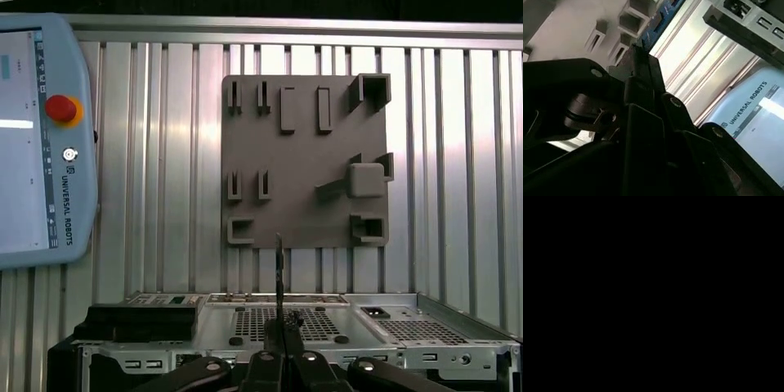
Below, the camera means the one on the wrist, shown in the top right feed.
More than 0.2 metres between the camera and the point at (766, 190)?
No.
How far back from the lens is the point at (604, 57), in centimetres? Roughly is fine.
Roughly 42 centimetres from the viewpoint.
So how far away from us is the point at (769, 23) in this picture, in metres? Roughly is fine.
It's roughly 0.23 metres from the lens.
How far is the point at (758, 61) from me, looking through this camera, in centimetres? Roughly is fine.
Close to 44 centimetres.
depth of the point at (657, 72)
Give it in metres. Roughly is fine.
That's 0.15 metres.
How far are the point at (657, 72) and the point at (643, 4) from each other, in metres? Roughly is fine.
Somewhere around 0.25 metres.
